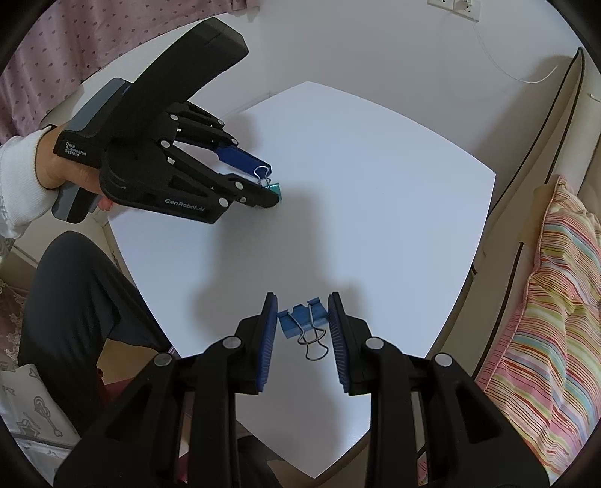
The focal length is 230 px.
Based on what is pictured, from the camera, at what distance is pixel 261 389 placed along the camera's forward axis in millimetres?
70

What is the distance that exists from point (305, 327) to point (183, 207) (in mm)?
96

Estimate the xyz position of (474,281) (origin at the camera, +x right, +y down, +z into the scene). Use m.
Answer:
(0.509, 0.111, 0.529)

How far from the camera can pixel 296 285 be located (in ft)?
0.564

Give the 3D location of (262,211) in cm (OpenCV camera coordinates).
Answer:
(-3.5, -2.9, 20.6)

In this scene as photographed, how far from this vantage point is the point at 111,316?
270 mm

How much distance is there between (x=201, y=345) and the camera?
0.498ft

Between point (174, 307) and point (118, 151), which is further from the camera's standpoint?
point (174, 307)

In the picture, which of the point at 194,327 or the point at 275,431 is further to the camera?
the point at 194,327

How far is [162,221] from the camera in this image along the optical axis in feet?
0.684

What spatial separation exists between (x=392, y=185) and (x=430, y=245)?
7.2cm

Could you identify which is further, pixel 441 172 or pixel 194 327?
pixel 441 172

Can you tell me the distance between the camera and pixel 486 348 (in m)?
0.262

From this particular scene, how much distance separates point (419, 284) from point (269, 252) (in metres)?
0.125

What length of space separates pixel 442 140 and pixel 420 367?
0.990 feet

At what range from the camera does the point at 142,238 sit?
0.201 metres

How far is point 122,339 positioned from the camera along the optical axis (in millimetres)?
310

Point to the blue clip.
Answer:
(301, 317)
